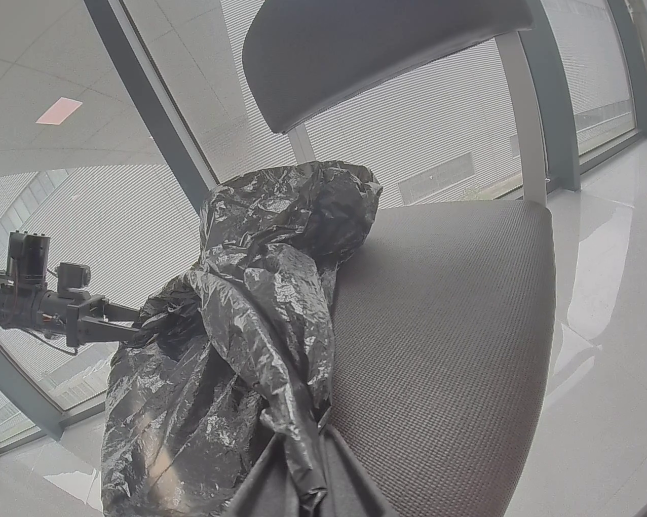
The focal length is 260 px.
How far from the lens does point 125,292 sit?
84.0 cm

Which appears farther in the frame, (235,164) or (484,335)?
(235,164)

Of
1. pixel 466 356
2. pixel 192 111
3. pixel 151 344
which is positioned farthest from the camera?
pixel 192 111

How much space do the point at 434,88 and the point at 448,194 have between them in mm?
406

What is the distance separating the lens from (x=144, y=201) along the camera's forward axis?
0.768 meters

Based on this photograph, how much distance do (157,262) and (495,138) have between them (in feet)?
4.672

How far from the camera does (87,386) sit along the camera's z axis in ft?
2.885

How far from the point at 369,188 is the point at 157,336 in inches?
8.95

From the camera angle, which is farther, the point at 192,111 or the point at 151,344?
the point at 192,111

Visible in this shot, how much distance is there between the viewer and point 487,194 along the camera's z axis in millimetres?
1047

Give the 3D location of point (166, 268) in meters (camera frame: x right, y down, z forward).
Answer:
(-0.567, 0.024, 0.855)

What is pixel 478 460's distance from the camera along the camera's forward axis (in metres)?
0.071

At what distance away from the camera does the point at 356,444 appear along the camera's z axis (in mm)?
88

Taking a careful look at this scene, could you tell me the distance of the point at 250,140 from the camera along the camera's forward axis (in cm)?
77.8

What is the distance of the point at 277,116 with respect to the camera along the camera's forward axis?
0.380 m

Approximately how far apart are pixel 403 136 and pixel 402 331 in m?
0.921

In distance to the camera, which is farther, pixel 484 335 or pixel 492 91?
pixel 492 91

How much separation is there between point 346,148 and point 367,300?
2.602ft

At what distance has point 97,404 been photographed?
2.825 feet

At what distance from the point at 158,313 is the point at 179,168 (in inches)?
21.74

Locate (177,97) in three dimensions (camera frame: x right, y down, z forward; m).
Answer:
(-0.434, -0.509, 0.679)

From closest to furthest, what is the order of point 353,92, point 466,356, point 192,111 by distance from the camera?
1. point 466,356
2. point 353,92
3. point 192,111

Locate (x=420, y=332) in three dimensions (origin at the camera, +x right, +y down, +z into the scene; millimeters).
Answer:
(54, 40, 137)
